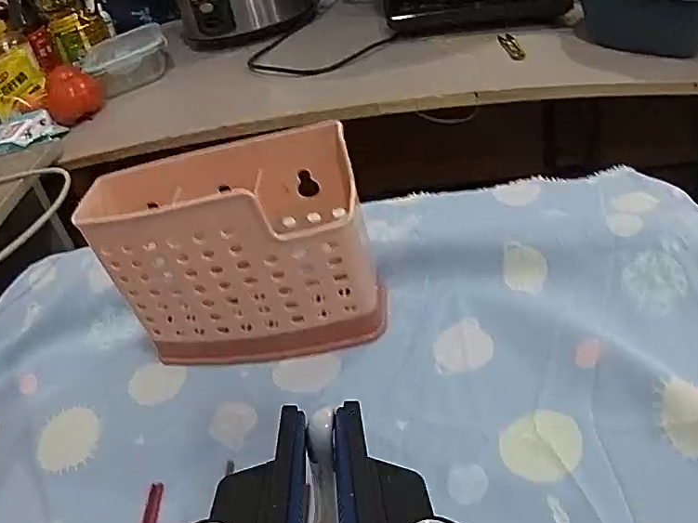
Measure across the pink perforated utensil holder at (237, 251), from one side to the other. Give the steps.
True size ≈ 16.1 cm
Edges: (203, 149), (253, 361)
Apparent size = sqrt((253 - 203)^2 + (361 - 149)^2) = 218 px
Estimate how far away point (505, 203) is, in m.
0.513
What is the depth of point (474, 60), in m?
0.695
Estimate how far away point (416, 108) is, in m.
0.650
